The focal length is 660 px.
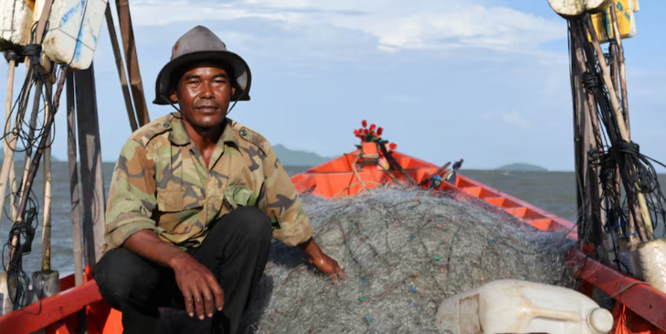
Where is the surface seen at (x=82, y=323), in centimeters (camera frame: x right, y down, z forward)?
(-130, 81, 335)

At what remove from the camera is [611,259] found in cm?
341

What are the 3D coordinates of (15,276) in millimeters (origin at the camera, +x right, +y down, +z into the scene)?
(-1403, 485, 2823)

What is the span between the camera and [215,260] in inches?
114

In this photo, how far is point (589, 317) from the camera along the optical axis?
2.97m

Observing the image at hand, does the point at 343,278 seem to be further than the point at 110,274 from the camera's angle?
Yes

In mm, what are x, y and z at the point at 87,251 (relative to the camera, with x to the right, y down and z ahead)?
(-1446, 495, 3791)

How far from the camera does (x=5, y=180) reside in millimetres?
2764

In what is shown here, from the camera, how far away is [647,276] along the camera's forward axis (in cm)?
292

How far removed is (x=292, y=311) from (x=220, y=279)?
1.80ft

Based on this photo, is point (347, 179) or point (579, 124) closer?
point (579, 124)

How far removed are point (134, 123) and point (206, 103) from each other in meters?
1.51

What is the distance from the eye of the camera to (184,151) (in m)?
2.93

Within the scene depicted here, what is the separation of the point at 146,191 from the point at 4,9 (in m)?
1.09

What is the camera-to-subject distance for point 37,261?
9.63 meters

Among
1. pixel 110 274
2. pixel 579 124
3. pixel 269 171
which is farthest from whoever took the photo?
pixel 579 124

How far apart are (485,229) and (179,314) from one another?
5.91ft

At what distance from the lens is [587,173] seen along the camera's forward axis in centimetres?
361

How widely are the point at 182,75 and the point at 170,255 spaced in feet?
2.87

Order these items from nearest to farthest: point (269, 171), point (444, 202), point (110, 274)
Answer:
point (110, 274), point (269, 171), point (444, 202)

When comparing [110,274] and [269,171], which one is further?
[269,171]

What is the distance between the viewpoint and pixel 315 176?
7910 mm

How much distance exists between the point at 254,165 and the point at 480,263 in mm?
1341
